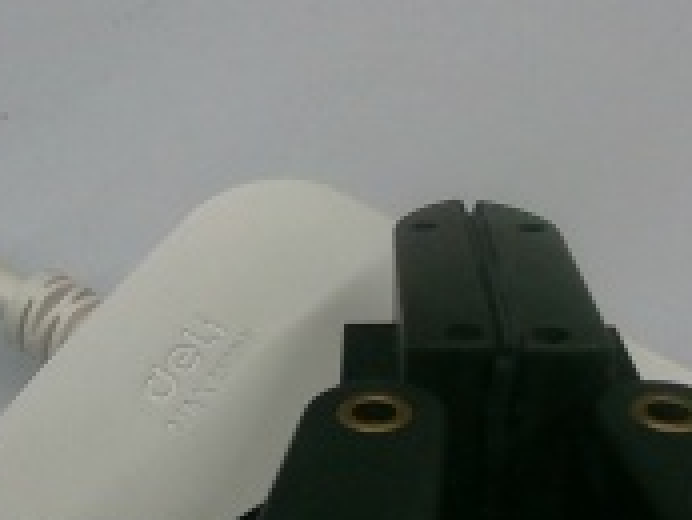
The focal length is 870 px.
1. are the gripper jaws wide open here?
No, they're closed.
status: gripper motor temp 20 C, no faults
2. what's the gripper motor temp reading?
The gripper motor is at 20 C.
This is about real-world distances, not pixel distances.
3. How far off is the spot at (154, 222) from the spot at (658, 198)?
9.7 cm
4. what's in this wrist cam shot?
A closed black gripper in front of a white, rounded deli-branded object with a cord, on a plain light grey surface.
